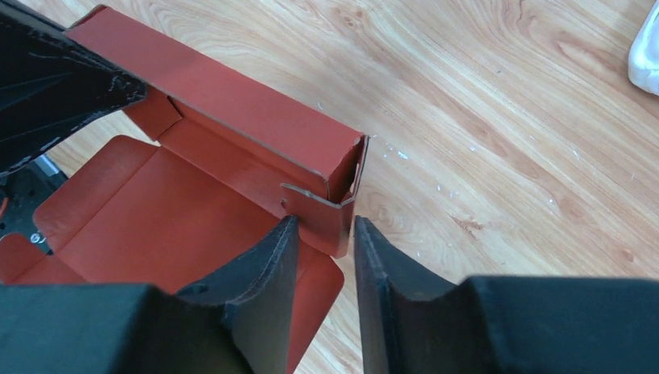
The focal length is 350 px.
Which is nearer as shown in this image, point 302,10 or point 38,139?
point 38,139

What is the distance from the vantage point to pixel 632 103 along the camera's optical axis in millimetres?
258

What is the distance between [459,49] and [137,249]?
0.882ft

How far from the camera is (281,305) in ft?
0.312

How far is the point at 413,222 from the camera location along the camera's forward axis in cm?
27.2

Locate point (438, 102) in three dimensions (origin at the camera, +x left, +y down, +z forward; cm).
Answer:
(-8.8, -6.7, 27.7)

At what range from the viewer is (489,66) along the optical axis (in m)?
0.274

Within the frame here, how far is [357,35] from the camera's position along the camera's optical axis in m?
0.289

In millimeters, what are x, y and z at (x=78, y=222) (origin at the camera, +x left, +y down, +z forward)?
(133, 18, 180)

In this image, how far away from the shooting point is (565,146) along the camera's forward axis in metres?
0.262

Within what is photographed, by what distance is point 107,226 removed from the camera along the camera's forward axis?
180 mm

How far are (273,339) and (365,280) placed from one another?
2.7 cm

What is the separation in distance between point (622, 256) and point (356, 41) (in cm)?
26.0

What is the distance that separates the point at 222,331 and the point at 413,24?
29.3cm

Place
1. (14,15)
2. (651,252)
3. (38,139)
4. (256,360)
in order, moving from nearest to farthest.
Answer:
1. (256,360)
2. (14,15)
3. (38,139)
4. (651,252)

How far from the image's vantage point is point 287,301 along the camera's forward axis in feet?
0.353

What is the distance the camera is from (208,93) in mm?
123

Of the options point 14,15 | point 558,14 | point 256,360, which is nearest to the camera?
point 256,360

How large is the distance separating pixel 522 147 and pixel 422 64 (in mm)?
102

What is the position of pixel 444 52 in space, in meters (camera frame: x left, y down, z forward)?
(-0.093, -0.109, 0.279)

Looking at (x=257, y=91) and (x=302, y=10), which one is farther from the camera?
(x=302, y=10)

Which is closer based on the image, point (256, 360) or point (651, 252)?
point (256, 360)

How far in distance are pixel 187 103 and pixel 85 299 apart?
100 millimetres
